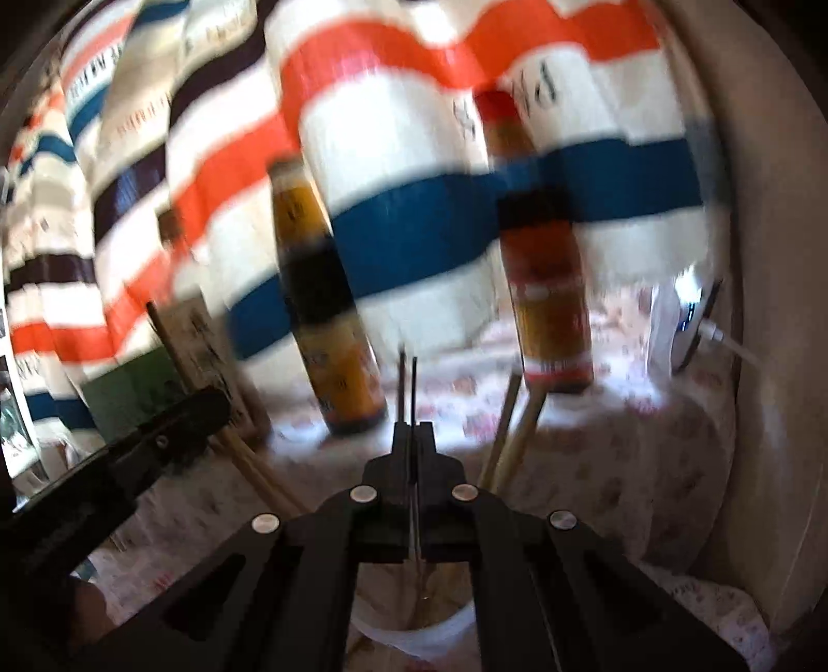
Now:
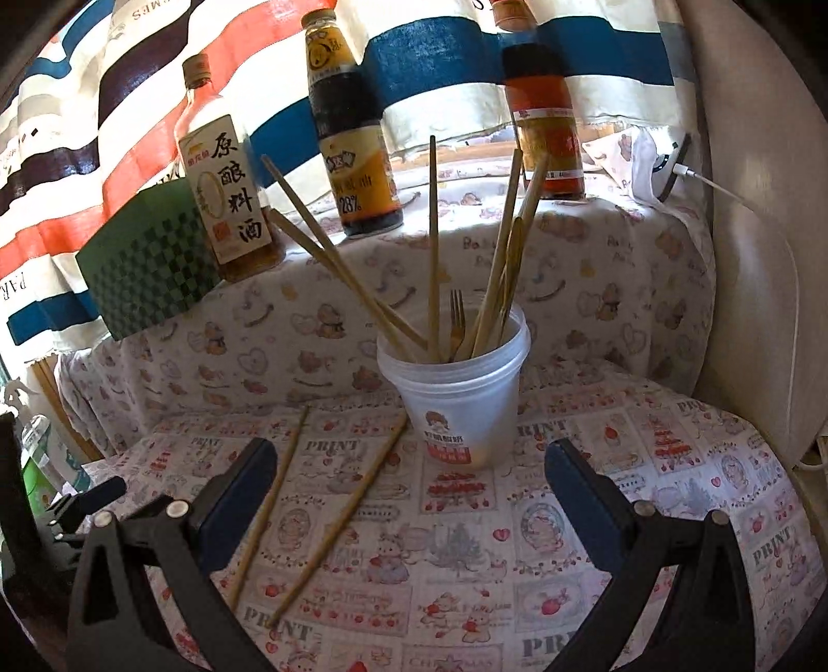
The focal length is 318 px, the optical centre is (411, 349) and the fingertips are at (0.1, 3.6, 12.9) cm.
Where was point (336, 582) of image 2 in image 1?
out of view
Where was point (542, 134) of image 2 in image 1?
[542, 316]
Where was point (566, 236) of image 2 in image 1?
[563, 450]
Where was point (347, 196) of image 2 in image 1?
[323, 396]
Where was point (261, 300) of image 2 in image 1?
[246, 484]
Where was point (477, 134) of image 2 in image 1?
[458, 342]
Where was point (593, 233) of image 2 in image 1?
[595, 440]
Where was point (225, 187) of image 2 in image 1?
[203, 372]
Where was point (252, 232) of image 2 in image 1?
[234, 419]
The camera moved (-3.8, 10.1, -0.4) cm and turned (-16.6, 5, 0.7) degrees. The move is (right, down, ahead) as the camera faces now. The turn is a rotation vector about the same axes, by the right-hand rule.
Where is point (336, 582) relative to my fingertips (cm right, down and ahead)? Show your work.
Same point in image 1: out of view, so can't triangulate
Depth by eye: about 15.7 cm
Right of the camera: about -4.8 cm
Down from the camera: about 14.8 cm
Offset = (right, down, depth) - fingertips = (-4.8, 14.8, 15.7) - (0.1, 3.6, 12.9) = (-4.9, 11.2, 2.8) cm
If I closed now, would that point be between the fingertips? no
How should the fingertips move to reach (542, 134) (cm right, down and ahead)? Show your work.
Same point in image 1: (542, 316)
Lens distortion: too large to triangulate
Depth by eye: about 21.3 cm
Right of the camera: about 11.4 cm
Down from the camera: about -18.8 cm
Offset = (right, down, depth) - fingertips = (11.4, -18.8, 21.3) - (0.1, 3.6, 12.9) = (11.3, -22.4, 8.4) cm
If I closed now, would that point be between the fingertips? no
